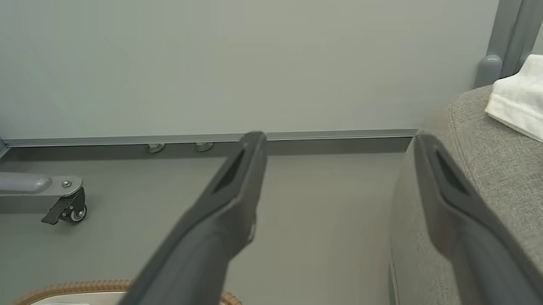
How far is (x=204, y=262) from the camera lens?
0.08 meters

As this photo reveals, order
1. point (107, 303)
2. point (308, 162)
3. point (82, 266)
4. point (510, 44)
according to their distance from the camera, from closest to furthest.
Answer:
1. point (107, 303)
2. point (510, 44)
3. point (82, 266)
4. point (308, 162)

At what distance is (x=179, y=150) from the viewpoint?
849mm

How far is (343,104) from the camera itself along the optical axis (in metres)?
0.67

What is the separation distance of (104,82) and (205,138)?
0.20 m

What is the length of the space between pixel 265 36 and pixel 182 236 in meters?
0.55

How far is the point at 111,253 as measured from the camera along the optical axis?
26.69 inches

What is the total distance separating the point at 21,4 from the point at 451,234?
72.8 centimetres

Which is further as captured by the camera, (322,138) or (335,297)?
(322,138)

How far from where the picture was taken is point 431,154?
0.305ft

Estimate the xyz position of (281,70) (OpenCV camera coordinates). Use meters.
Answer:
(0.018, -0.142, 0.633)

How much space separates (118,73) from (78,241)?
0.980 feet

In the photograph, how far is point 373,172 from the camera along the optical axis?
719 millimetres

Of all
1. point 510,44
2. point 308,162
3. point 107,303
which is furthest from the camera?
point 308,162

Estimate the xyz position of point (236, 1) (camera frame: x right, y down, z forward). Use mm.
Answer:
(-53, -232, 561)

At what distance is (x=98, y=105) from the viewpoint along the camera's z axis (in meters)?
0.73

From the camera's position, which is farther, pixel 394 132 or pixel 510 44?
pixel 394 132

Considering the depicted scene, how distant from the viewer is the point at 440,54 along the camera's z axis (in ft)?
1.89

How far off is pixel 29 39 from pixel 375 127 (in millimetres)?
619

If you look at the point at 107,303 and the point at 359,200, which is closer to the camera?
the point at 107,303

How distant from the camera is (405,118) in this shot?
2.206 feet

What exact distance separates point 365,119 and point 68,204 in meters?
0.55

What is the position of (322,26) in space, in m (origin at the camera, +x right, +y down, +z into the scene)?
(0.080, -0.201, 0.569)
